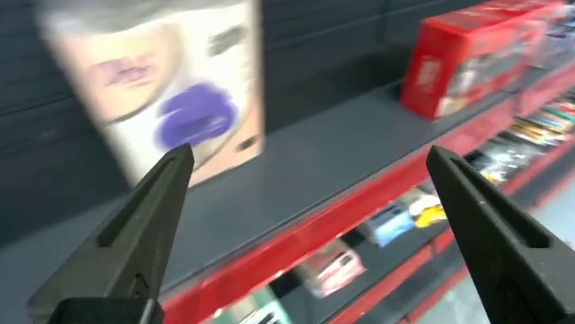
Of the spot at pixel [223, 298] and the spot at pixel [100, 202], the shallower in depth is the spot at pixel [223, 298].
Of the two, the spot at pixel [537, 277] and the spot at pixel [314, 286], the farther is the spot at pixel [314, 286].
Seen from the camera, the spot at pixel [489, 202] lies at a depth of 9.7 cm.
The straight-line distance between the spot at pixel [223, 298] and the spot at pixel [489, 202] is 25.9 cm.
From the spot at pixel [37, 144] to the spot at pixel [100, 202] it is 17.2 cm.
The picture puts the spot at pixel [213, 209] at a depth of 32.8 cm.
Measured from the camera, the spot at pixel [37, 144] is 42.0 cm away.
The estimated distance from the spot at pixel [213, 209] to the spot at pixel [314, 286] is 42.5 cm.
